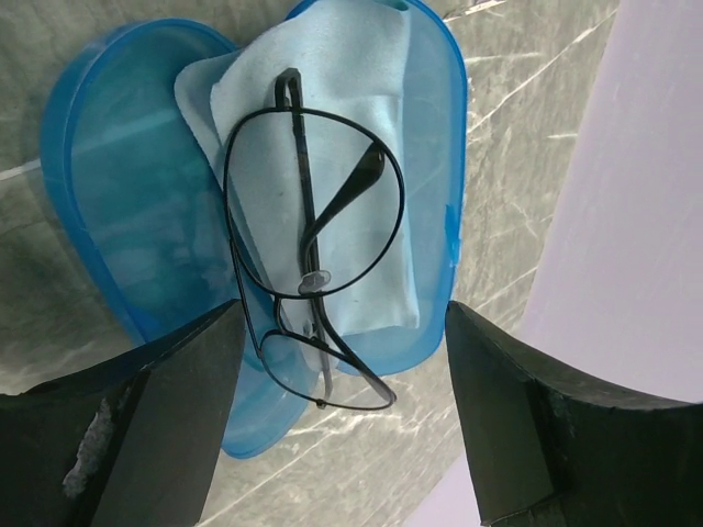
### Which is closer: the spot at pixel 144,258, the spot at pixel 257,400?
The spot at pixel 144,258.

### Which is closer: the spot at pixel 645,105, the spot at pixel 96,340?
The spot at pixel 96,340.

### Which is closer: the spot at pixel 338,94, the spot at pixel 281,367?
The spot at pixel 338,94.

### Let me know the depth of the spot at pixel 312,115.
0.122 m.

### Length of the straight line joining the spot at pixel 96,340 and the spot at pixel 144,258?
0.029 m.

